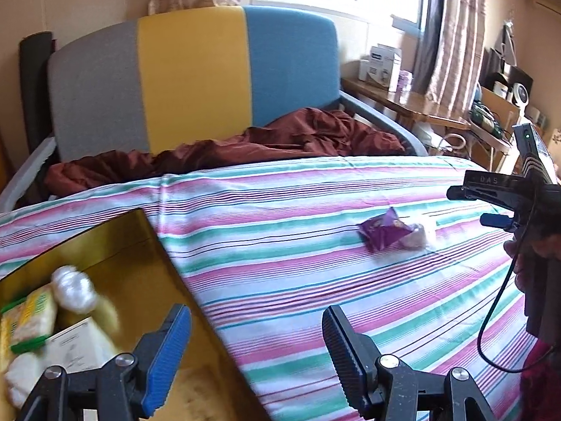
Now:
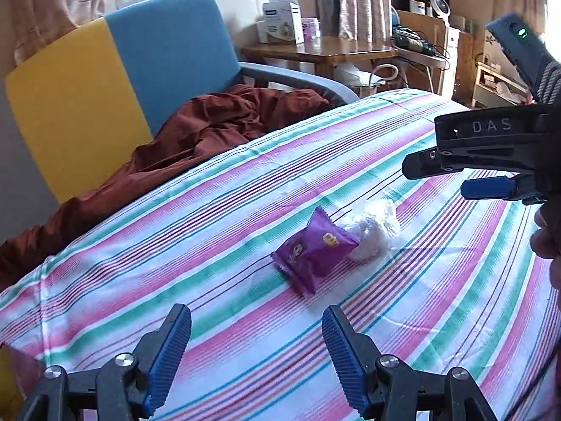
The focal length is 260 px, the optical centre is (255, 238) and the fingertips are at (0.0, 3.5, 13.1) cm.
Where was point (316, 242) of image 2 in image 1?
[388, 222]
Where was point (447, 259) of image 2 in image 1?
[460, 268]
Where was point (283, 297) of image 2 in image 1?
[360, 249]
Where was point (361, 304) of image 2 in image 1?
[403, 269]
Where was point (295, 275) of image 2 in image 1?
[371, 239]
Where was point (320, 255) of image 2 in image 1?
[390, 230]
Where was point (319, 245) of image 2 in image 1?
[390, 224]
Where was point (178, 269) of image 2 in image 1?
[294, 213]
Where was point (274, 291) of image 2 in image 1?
[355, 244]
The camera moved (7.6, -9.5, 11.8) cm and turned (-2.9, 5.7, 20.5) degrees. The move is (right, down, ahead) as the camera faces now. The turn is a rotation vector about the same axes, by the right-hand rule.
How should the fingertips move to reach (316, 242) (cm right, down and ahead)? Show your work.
Same point in image 1: (388, 222)
Lens distortion: too large to triangulate
Estimated depth: about 20.0 cm
Right of the camera = (x - centre x) * depth / focal length = (316 - 255) * 20.0 / 260 = 4.7 cm
Down from the camera = (y - centre y) * depth / focal length = (242 - 238) * 20.0 / 260 = 0.3 cm
From the fingertips = (right, down, depth) - fingertips = (4.7, 0.3, 20.0) - (0.0, 3.5, 13.1) = (4.7, -3.2, 6.9) cm
Between the fingers? no
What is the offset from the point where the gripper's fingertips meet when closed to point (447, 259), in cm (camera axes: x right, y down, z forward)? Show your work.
Same point in image 1: (460, 268)
Lens distortion: too large to triangulate
Estimated depth: about 20.5 cm
Right of the camera: about 19.1 cm
Down from the camera: about 2.1 cm
From the fingertips = (right, down, depth) - fingertips = (19.1, 2.1, 20.5) - (0.0, 3.5, 13.1) = (19.1, -1.4, 7.4) cm
Between the fingers? no
